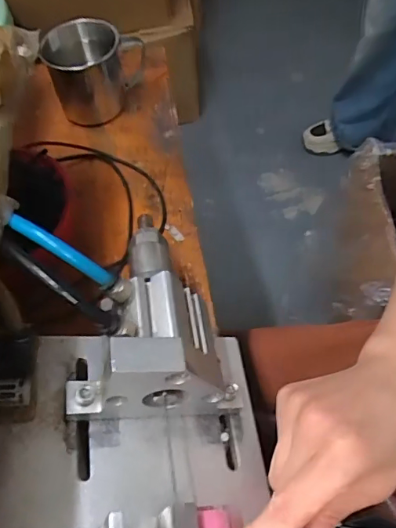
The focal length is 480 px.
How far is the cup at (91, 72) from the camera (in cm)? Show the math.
Opposite edges: (91, 17), (91, 127)
Physical span ≈ 10.7 cm
Span in pixels = 127 - 17 = 110 px
Distance from the camera = focal length · physical span / span in pixels = 480 · 10.7 / 110 = 46.7 cm
